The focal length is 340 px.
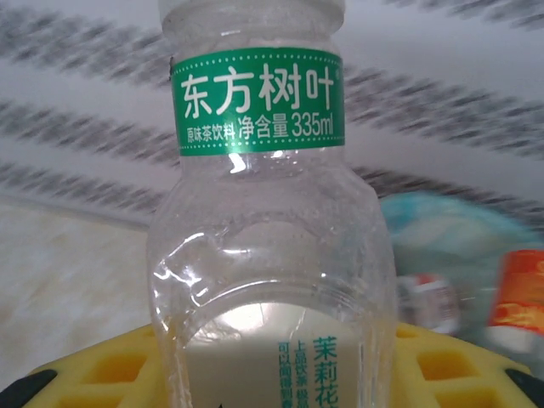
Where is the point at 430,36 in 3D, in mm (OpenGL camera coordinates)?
(154, 166, -321)

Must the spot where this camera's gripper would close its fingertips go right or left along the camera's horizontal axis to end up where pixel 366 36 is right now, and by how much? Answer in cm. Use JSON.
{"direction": "right", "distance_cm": 9.3}

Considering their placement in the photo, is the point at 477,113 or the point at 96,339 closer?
the point at 477,113

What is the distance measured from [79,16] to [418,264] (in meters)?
0.475

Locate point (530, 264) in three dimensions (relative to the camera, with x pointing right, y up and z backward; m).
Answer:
(0.230, -0.051, -0.294)

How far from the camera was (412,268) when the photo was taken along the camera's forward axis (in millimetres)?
407

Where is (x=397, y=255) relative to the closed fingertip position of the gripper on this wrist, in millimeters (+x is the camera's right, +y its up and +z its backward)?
(150, -22, -308)

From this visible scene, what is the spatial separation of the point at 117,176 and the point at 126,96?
166 millimetres

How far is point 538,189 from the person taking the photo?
0.438 meters

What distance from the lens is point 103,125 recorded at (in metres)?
0.468

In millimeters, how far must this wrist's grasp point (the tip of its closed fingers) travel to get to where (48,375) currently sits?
53

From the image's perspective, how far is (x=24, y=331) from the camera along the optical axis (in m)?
0.497

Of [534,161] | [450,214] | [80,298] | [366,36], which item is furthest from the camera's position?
[80,298]

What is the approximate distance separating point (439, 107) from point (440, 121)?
19 millimetres

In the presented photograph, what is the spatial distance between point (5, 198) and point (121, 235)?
245 millimetres

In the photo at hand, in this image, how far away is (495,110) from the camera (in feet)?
1.201

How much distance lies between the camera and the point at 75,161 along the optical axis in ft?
1.752

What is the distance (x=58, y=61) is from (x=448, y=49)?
44.1cm

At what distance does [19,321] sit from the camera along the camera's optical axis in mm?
506

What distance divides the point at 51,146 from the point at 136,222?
19.2 centimetres

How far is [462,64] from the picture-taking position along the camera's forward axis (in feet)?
1.100

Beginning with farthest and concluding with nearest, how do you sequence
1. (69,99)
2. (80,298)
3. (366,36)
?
(80,298) > (69,99) > (366,36)

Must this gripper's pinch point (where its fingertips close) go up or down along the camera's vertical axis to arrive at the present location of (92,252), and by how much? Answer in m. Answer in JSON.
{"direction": "down", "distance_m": 0.045}

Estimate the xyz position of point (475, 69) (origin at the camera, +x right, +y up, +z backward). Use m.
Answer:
(0.207, 0.141, -0.337)

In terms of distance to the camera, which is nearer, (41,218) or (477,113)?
(477,113)

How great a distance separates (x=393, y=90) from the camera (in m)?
0.368
